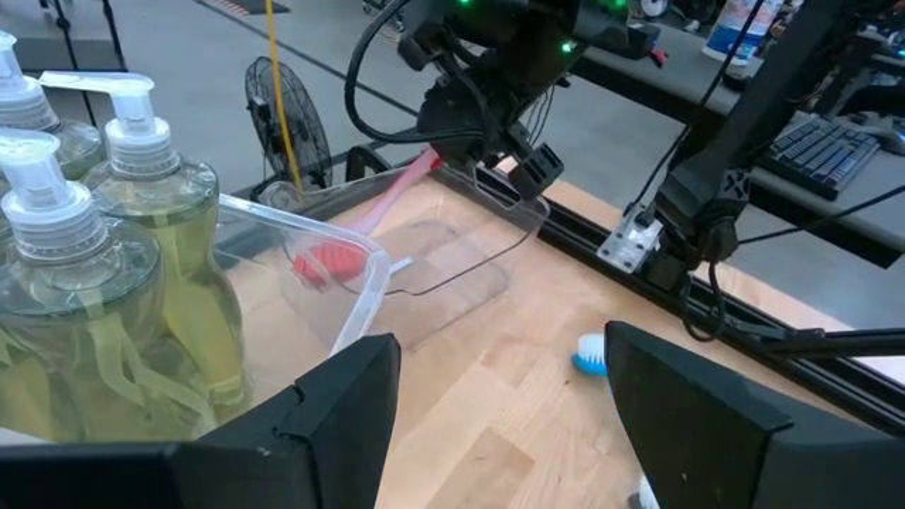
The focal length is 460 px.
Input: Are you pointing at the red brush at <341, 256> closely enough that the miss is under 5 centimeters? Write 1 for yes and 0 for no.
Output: 0
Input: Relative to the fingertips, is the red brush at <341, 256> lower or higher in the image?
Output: higher
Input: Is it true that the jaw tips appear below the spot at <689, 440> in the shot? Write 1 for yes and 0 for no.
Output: 0
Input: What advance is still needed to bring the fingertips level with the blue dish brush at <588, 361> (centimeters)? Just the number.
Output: 28.8
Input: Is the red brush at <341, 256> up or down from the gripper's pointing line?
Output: down
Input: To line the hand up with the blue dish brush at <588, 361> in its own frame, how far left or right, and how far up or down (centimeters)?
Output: 11.8 right and 18.9 down
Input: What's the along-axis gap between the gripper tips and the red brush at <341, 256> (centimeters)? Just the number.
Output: 20.8
